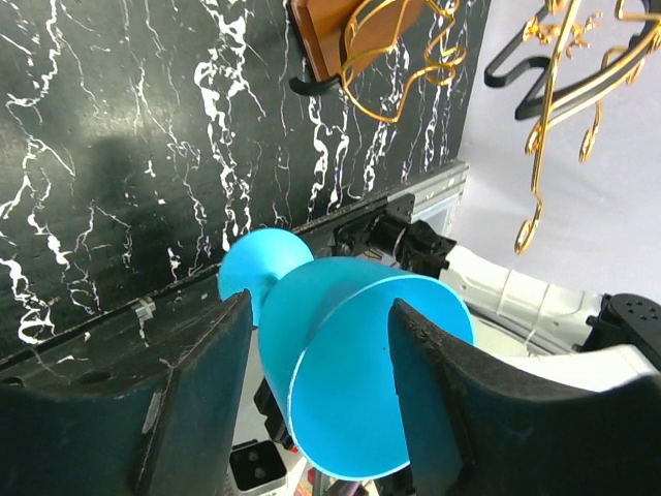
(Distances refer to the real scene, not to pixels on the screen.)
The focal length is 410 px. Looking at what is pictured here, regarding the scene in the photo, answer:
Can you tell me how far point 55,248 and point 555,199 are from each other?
0.755 m

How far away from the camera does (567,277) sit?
761mm

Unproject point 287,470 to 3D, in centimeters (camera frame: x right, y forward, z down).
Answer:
(-2.9, 32.9, 18.0)

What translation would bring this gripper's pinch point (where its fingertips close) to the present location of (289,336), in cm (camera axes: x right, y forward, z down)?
(-1.1, 1.1, 1.5)

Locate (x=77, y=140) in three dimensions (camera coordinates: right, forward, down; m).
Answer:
(-0.192, 0.314, -0.087)

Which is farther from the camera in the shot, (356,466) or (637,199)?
(637,199)

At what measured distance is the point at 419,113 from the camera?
63.7 centimetres

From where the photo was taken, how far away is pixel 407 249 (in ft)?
1.973

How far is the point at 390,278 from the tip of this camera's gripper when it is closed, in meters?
0.029

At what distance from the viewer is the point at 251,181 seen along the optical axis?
0.455 meters

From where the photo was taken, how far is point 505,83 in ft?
1.004

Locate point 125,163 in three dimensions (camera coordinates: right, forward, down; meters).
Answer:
(-0.171, 0.348, -0.075)

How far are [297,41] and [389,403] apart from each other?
1.238 feet

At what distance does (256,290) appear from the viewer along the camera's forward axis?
11.33 inches

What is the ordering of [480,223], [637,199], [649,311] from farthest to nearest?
[480,223], [637,199], [649,311]

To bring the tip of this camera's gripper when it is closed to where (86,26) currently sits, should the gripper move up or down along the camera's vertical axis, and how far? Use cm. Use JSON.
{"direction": "up", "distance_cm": 18.0}

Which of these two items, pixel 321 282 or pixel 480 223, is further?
pixel 480 223

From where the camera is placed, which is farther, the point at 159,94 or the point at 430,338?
the point at 159,94

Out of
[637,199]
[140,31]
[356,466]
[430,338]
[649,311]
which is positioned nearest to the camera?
[430,338]

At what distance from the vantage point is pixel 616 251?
2.244 ft

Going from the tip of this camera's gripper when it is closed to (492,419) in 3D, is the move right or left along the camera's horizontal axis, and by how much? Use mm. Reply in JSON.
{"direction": "right", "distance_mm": 25}

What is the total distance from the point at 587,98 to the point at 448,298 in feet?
0.685

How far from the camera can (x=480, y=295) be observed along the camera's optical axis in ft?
1.775

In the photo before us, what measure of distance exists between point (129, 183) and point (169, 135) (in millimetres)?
56

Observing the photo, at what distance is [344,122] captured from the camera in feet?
1.712

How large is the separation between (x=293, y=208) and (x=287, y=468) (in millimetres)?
304

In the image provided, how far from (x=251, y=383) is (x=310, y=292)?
1.537 feet
